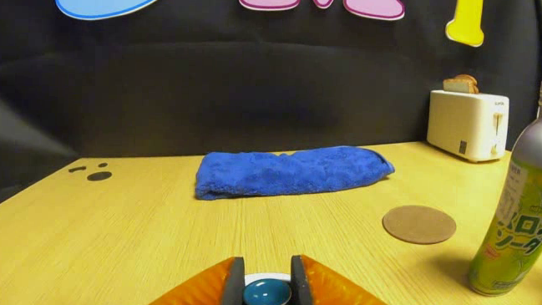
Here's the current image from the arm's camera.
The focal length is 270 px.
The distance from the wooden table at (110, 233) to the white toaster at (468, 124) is 26.5 inches.
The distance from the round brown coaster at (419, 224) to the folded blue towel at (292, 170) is 9.3 inches.
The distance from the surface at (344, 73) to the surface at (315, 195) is 12.5 inches.
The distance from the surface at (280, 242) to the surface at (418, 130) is 21.9 inches.
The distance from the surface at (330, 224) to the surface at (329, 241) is 1.6 inches.
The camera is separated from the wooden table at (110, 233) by 10.9 inches.
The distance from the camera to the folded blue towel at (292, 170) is 17.9 inches.
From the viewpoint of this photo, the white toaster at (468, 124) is 18.1 inches away.
